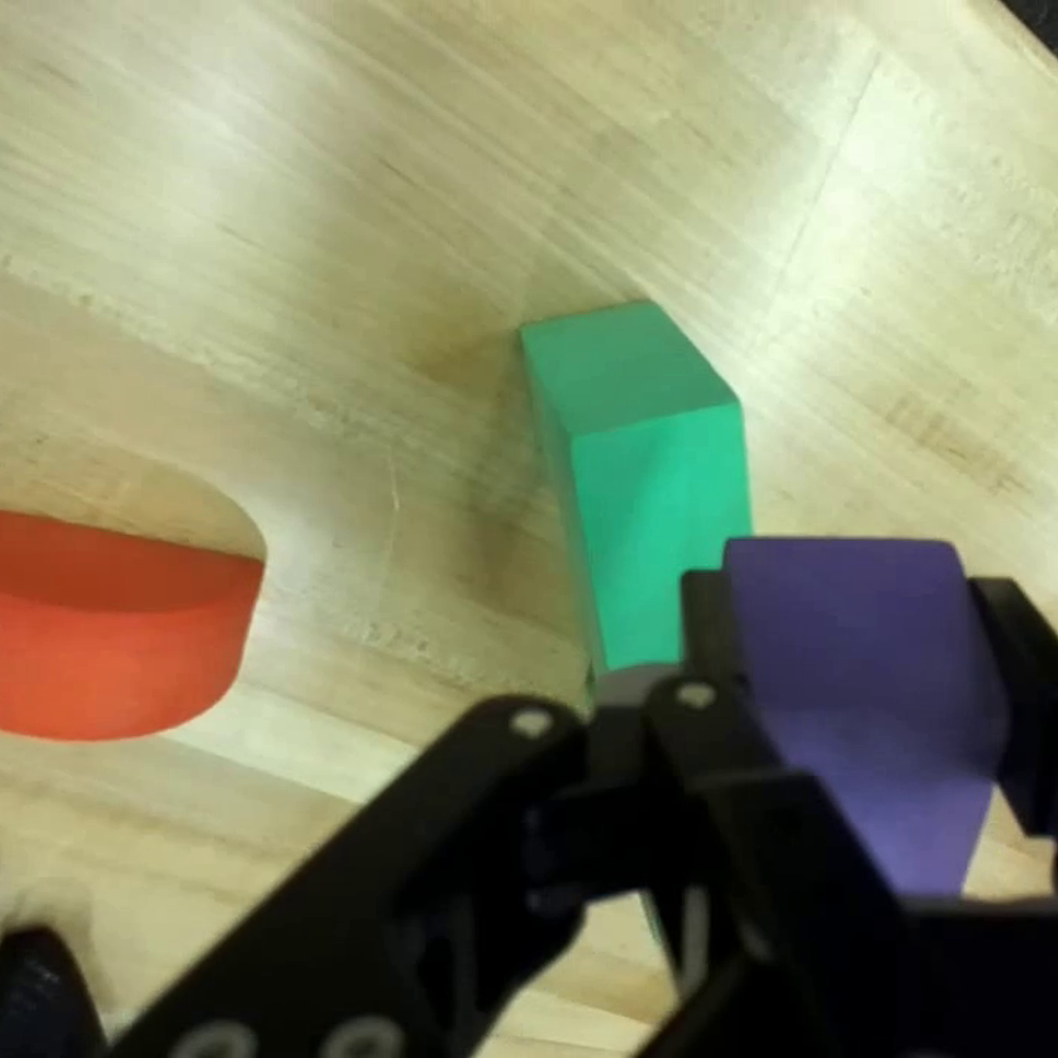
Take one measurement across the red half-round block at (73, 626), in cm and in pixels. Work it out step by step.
Actual size ≈ 5.2 cm
Endpoints: (52, 738), (93, 529)
Size in the image = sqrt((93 - 52)^2 + (738 - 529)^2) = 213 px
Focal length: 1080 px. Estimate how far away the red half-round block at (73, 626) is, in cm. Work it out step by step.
Distance from the camera = focal length * actual size / size in the image = 1080 * 5.2 / 213 = 26.4 cm
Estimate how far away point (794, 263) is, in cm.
28.9
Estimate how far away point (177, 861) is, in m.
0.331
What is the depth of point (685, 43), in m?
0.257
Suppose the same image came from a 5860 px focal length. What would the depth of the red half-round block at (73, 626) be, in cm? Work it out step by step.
Distance from the camera = focal length * actual size / size in the image = 5860 * 5.2 / 213 = 143.1 cm
